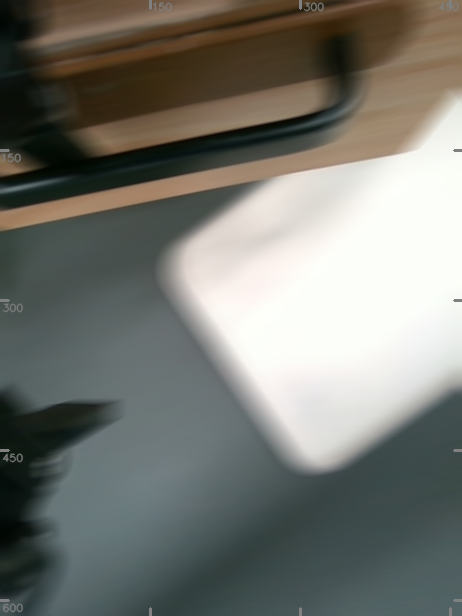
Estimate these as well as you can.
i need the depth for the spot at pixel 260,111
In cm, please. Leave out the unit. 16.1
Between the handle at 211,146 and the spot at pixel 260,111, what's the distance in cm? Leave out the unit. 5.5
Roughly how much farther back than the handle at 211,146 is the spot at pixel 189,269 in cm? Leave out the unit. 27.1
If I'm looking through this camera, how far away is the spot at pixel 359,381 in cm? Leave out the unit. 36.2
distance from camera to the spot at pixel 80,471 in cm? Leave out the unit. 38.4
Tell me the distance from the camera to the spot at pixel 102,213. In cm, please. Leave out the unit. 41.1
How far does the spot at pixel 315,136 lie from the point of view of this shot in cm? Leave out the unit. 12.5
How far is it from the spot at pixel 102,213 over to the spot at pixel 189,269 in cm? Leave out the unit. 12.0
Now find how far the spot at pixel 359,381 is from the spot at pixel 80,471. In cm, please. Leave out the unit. 30.0
